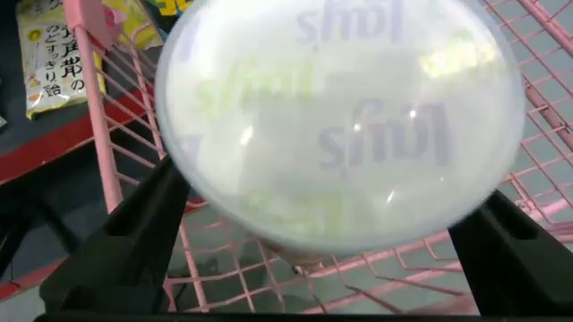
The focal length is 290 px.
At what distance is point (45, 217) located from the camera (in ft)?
2.892

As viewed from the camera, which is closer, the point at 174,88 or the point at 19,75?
the point at 174,88

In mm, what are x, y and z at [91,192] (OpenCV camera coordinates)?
(-564, 85, 875)

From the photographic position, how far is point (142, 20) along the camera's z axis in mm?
427

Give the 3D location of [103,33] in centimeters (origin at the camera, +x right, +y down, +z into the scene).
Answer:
(-13.4, -9.8, 22.0)

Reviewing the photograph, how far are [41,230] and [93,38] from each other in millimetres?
926

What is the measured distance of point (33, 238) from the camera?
87.6 cm

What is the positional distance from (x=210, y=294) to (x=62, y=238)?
46.2 centimetres

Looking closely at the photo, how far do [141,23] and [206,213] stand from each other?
23.22 inches

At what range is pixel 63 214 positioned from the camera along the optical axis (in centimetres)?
87.6

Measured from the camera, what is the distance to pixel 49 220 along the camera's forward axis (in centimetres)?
87.7

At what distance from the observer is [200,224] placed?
897 mm

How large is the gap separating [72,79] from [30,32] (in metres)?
0.127

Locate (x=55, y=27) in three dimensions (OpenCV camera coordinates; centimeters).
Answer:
(-37.1, -22.4, 48.3)

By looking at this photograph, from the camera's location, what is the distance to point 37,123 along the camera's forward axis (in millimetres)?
468

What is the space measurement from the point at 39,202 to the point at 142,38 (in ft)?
2.467

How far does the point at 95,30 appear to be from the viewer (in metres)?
0.212

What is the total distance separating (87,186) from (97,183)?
3.9 centimetres

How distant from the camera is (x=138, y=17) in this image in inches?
16.55

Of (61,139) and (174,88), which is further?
(61,139)
